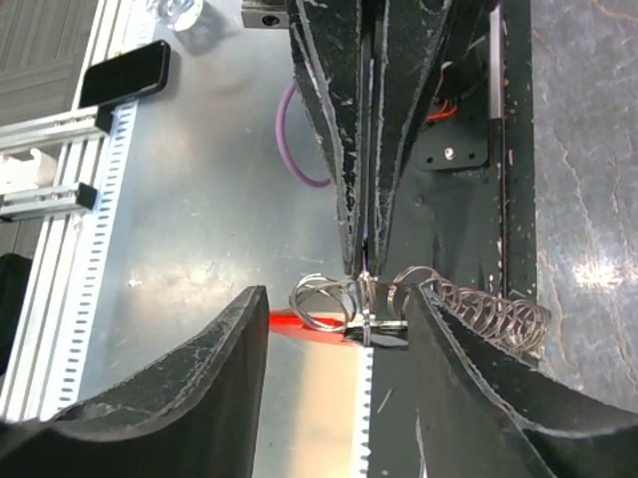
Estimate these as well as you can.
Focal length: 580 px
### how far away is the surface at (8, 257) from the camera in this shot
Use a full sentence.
The camera depth at the surface at (8, 257) is 39.6 inches.

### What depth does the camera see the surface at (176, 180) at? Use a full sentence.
Looking through the camera, the surface at (176, 180) is about 27.4 inches away.

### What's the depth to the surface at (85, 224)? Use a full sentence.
In camera coordinates, the surface at (85, 224) has a depth of 29.1 inches.

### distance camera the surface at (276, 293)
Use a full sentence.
Seen from the camera, the surface at (276, 293) lies at a depth of 23.0 inches.

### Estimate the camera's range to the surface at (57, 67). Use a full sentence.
The surface at (57, 67) sits 89.5 inches from the camera.

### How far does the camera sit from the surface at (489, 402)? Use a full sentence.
Seen from the camera, the surface at (489, 402) lies at a depth of 2.9 inches.

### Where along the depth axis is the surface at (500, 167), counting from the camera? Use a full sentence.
The depth of the surface at (500, 167) is 20.6 inches.

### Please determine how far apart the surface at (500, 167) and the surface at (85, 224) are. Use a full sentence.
The 3D distance between the surface at (500, 167) and the surface at (85, 224) comes to 20.2 inches.

